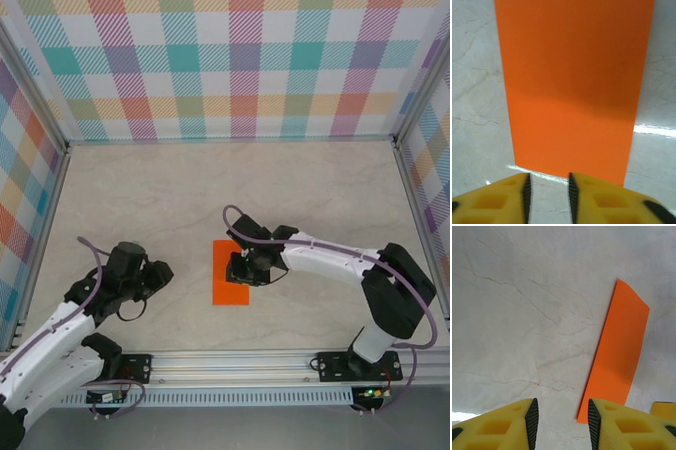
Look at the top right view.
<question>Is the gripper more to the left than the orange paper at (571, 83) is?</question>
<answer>yep</answer>
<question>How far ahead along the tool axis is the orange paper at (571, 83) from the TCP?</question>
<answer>5.7 centimeters</answer>
